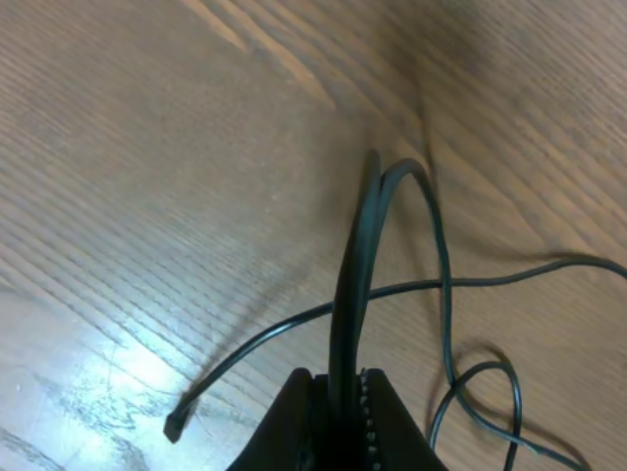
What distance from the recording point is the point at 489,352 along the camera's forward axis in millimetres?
282

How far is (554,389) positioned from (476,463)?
0.230ft

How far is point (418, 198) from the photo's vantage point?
278 mm

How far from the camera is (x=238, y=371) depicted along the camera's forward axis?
26.7 cm

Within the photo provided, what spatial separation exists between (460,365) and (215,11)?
0.860 ft

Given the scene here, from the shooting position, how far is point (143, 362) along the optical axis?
0.262 metres

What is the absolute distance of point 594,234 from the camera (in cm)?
29.0

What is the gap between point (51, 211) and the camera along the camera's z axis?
0.847ft

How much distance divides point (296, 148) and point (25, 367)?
0.642 ft

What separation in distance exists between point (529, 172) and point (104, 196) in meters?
0.261

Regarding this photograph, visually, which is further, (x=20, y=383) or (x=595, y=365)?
(x=595, y=365)

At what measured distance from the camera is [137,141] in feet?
0.861

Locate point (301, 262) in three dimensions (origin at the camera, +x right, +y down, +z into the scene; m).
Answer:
(-0.007, 0.016, 0.271)

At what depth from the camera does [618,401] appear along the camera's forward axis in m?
0.291

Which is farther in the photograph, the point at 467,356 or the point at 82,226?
the point at 467,356

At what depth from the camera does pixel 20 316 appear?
0.256m

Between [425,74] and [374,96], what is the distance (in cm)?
3.7

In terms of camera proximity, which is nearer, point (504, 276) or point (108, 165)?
point (108, 165)

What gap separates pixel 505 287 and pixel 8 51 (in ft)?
1.061

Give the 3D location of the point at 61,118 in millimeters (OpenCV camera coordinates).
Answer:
(-141, -66, 259)

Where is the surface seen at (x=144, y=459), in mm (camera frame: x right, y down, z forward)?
(-97, 128, 262)
